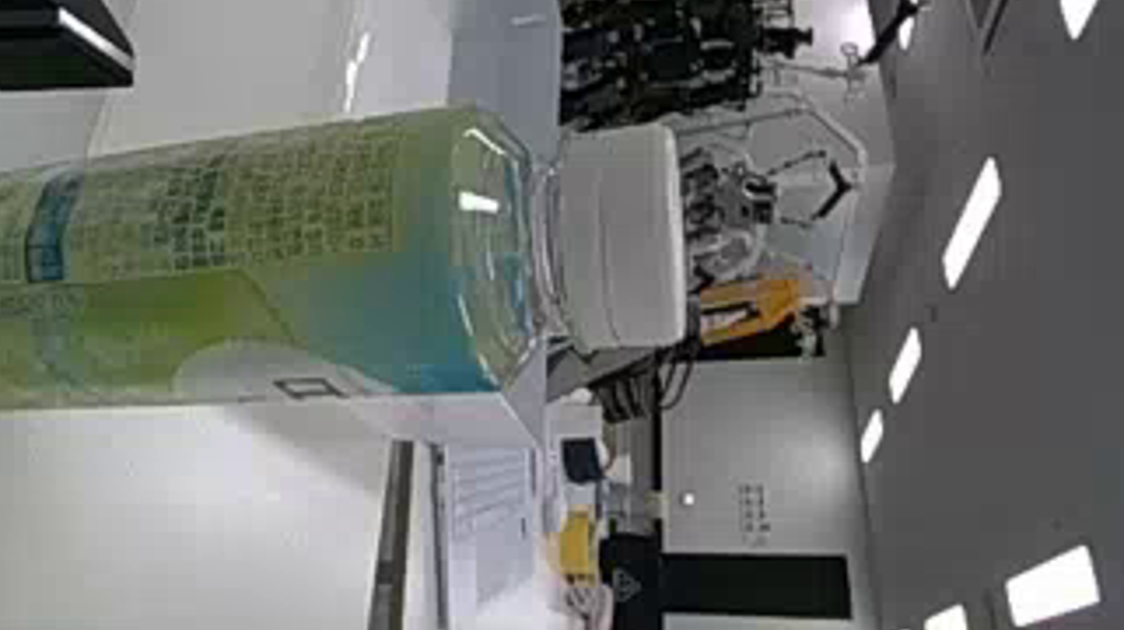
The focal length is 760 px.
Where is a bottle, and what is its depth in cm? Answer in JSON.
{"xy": [313, 264], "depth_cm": 12.8}
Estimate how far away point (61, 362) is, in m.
0.150
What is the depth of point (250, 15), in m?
0.234
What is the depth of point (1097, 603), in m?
3.561
